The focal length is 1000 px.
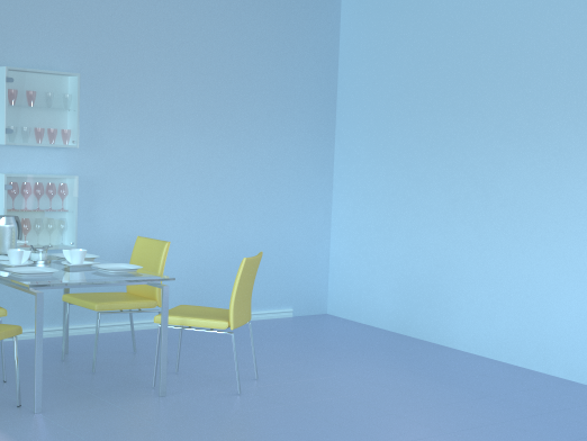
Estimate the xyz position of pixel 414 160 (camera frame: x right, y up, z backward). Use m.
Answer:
(0.83, 0.41, -6.84)

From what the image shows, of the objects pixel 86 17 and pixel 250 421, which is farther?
pixel 86 17

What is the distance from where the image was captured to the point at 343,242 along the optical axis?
24.7ft

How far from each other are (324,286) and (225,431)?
11.0ft

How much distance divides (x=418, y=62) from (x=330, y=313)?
2.09 meters

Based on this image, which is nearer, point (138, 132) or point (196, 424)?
point (196, 424)

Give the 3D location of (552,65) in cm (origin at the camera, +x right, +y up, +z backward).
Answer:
(153, 91, -581)

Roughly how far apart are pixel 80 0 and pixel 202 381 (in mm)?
2581

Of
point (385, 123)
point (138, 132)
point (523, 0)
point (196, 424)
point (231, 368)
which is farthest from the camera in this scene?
point (385, 123)

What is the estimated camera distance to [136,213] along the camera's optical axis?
672cm

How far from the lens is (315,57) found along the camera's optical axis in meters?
7.46

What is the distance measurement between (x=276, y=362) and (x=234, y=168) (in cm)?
176

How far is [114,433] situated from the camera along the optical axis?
435cm

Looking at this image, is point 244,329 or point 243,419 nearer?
point 243,419

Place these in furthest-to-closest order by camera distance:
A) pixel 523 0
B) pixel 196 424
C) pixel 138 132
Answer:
pixel 138 132 → pixel 523 0 → pixel 196 424

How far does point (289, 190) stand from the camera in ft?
24.4

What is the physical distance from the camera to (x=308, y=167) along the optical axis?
24.6ft

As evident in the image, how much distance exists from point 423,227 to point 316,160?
1.17 meters

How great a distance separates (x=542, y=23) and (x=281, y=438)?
307 centimetres

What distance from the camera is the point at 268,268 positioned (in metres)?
7.37

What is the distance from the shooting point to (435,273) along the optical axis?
6649 mm

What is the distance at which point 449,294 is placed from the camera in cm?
653

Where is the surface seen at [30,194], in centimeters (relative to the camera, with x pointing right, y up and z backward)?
(-155, 15, -613)
